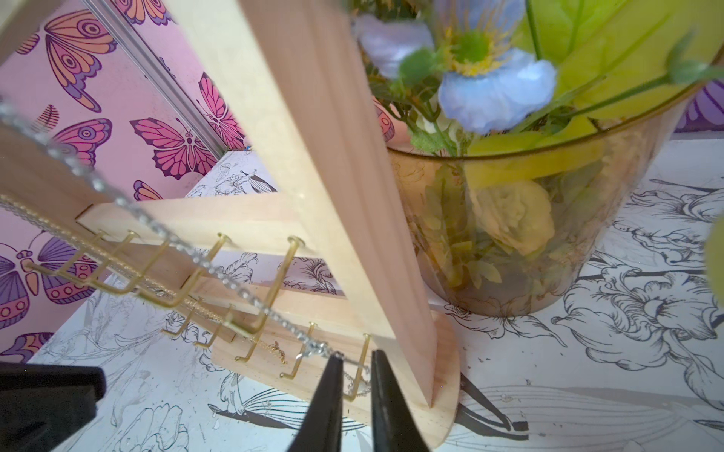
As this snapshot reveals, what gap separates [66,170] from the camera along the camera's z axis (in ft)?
0.524

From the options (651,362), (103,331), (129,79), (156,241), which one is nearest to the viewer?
(156,241)

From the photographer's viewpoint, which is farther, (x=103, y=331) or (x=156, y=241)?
(x=103, y=331)

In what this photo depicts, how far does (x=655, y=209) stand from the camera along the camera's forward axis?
21.7 centimetres

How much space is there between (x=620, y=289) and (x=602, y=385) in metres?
0.071

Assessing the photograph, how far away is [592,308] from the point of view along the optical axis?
19.1 cm

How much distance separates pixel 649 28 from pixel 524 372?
19.0 cm

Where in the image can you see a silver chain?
[219, 274]

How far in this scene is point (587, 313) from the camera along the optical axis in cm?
19.1

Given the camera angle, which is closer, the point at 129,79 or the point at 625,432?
the point at 625,432

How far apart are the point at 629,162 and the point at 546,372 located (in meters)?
0.145

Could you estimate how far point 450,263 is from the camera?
7.15 inches

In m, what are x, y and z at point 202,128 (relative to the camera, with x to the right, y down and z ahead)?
(-0.385, -0.219, 0.641)

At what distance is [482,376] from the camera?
0.190m

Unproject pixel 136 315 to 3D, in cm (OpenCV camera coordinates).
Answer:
(-32.5, 12.9, 37.6)

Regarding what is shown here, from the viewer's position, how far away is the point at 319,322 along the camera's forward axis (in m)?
0.163

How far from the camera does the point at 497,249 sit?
15.1 centimetres

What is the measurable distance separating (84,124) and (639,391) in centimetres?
81.4
